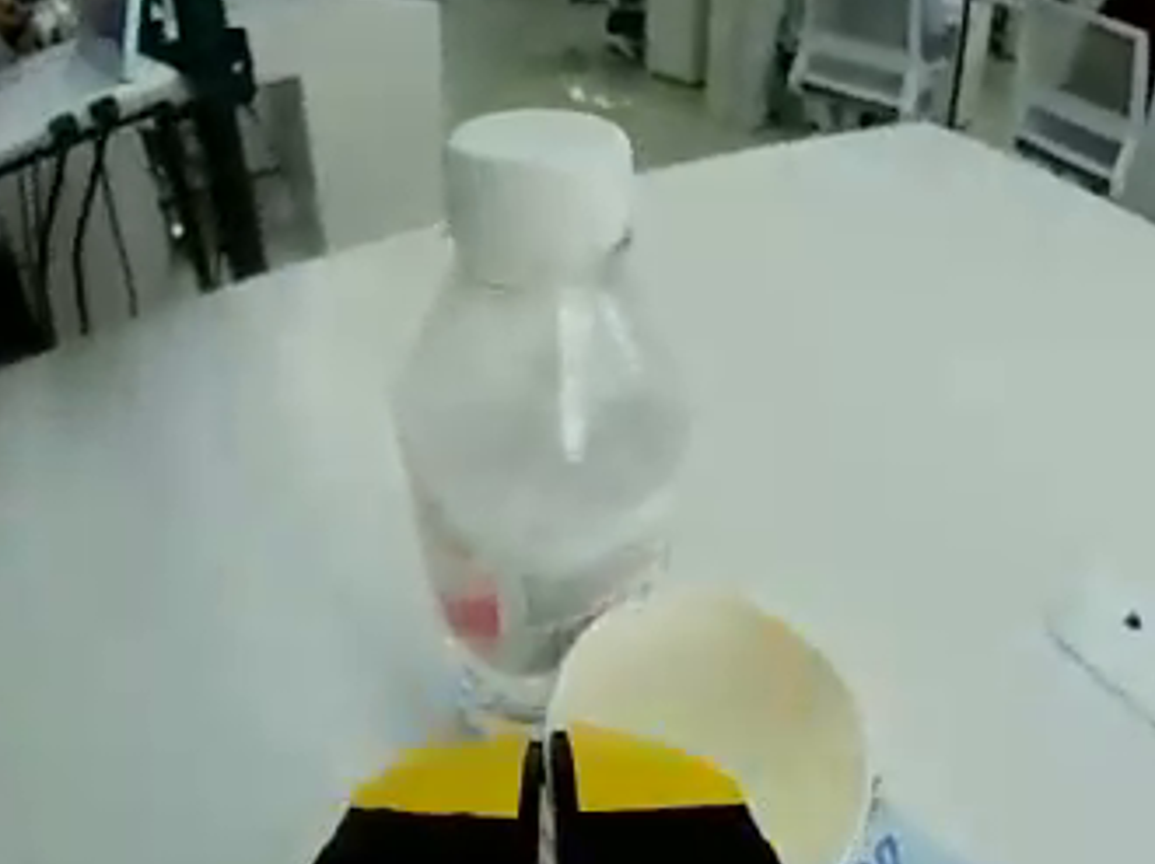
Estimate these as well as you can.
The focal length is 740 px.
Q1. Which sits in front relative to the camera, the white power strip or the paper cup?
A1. paper cup

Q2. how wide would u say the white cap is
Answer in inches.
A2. 1.2

